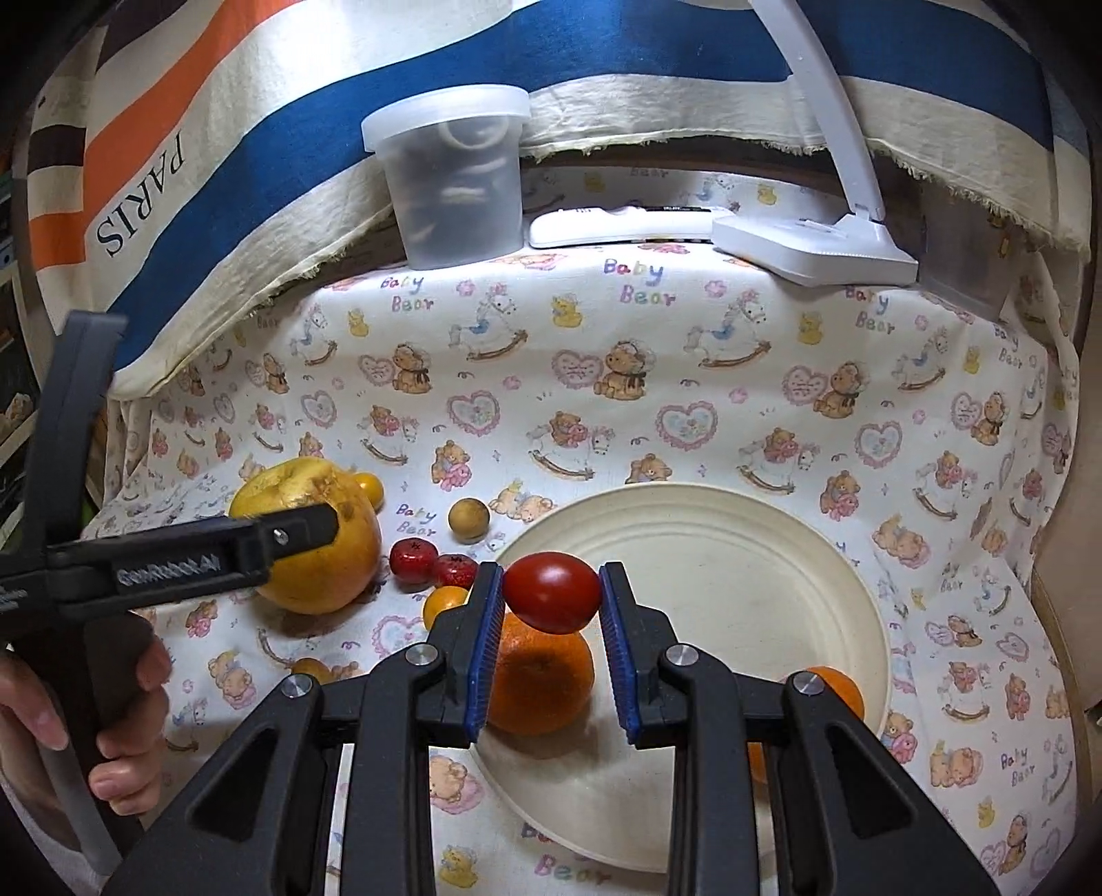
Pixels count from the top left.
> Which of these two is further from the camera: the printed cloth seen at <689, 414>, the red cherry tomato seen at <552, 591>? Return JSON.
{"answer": "printed cloth"}
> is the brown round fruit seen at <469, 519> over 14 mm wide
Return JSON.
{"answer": true}
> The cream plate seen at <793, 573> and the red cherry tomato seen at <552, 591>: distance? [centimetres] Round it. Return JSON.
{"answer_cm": 16}
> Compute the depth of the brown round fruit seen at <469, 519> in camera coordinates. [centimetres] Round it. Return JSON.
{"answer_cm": 24}
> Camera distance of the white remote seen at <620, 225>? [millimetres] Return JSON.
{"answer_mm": 225}
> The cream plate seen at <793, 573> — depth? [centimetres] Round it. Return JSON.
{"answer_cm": 19}
